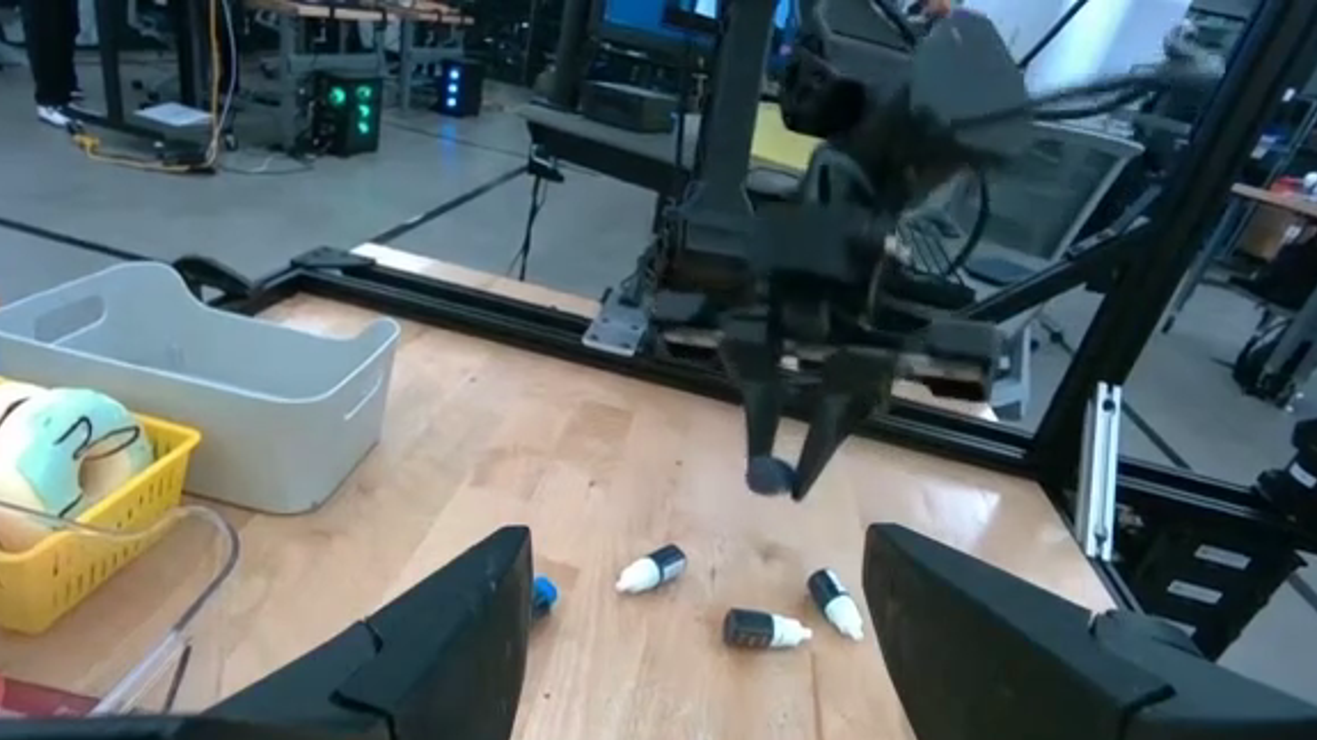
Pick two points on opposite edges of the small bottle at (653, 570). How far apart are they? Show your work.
Actual span: about 4.8 cm
Endpoints: (616, 589), (684, 555)
Span in the image = sqrt((684 - 616)^2 + (589 - 555)^2) = 76 px
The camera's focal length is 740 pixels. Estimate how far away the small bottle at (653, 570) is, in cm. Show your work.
Depth = focal length * actual span / span in the image = 740 * 4.8 / 76 = 46.7 cm
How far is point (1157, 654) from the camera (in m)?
0.066
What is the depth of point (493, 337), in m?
0.705
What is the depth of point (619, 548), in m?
0.471
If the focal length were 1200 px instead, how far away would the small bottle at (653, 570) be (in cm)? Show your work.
Depth = focal length * actual span / span in the image = 1200 * 4.8 / 76 = 75.8 cm
